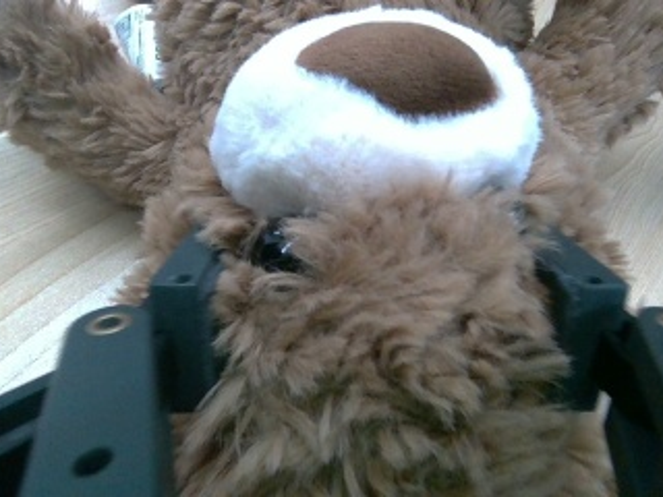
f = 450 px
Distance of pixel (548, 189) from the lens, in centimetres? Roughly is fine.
9 cm.

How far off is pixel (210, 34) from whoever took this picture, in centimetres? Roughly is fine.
14 cm.

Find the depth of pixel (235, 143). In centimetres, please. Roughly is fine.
9 cm.

